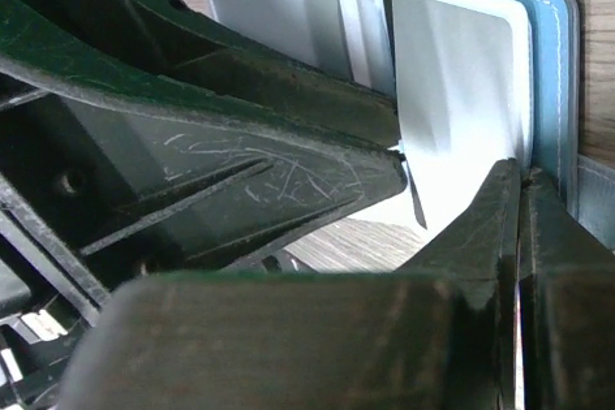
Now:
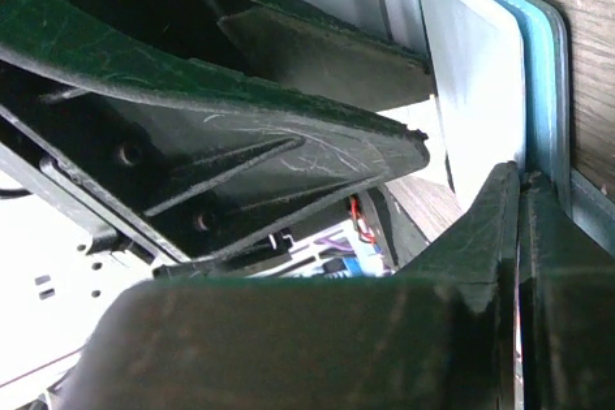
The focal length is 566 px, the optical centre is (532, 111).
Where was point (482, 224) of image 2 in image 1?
on the gripper
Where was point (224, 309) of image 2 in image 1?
on the gripper
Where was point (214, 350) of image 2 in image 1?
on the gripper
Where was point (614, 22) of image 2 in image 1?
out of view
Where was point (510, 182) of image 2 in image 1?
on the gripper
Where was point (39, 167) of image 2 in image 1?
out of view
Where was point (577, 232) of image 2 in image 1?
on the gripper
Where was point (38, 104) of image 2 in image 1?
out of view
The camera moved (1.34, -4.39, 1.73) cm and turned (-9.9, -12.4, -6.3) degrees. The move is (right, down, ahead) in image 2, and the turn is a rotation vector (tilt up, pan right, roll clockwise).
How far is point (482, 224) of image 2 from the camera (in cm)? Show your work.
Same point in image 1: it moves with the camera, so can't triangulate
Depth by eye ≈ 10.0 cm
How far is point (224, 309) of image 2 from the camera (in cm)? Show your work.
Same point in image 1: it moves with the camera, so can't triangulate
Depth by eye ≈ 3.3 cm
